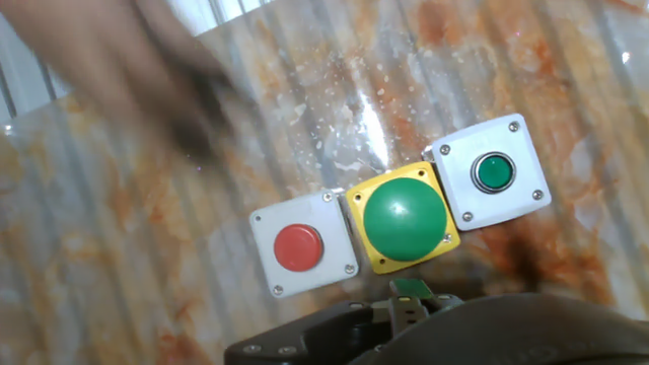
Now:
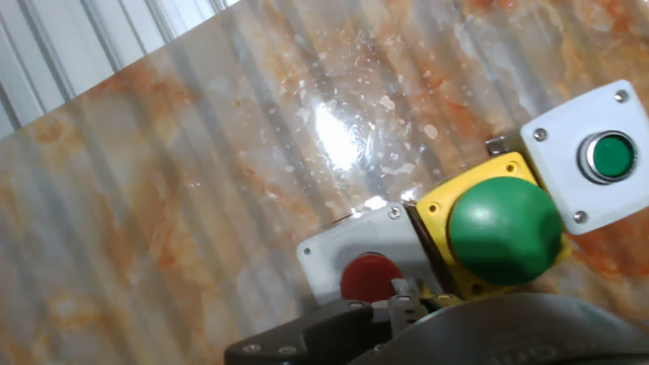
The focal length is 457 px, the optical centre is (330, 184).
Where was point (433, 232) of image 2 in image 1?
[355, 216]
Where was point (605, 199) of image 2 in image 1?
[488, 205]
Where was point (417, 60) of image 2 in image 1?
[374, 80]
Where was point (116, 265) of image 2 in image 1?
[117, 215]
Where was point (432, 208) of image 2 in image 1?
[357, 197]
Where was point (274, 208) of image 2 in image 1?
[246, 185]
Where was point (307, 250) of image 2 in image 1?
[258, 218]
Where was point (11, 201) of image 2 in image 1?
[42, 155]
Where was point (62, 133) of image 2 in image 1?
[87, 106]
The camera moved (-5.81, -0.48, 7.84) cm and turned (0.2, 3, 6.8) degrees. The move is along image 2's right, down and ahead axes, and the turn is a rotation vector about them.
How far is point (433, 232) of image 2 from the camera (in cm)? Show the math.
Match in image 1: (355, 216)
Lens distortion: small
Corrected for the turn = (355, 216) rotated by (-0.2, -3, -6.8) degrees = (335, 216)
Shift in x = 335 − 433 = -98 px
Pixels from centre = 335 − 330 = 5 px
Depth = (focal length × move right − pixels from centre × move ahead) ÷ shift = (457 × (-5.81) − 5 × 7.84) ÷ (-98) = (-2655.17 − 39.2) ÷ (-98) = -2694.37 ÷ (-98) = 27.5 cm
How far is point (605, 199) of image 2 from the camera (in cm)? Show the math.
Match in image 1: (488, 205)
Lens distortion: small
Corrected for the turn = (488, 205) rotated by (-0.2, -3, -6.8) degrees = (463, 189)
Shift in x = 463 − 605 = -142 px
Pixels from centre = 463 − 330 = 133 px
Depth = (focal length × move right − pixels from centre × move ahead) ÷ shift = (457 × (-5.81) − 133 × 7.84) ÷ (-142) = (-2655.17 − 1042.72) ÷ (-142) = -3697.89 ÷ (-142) = 26.0 cm
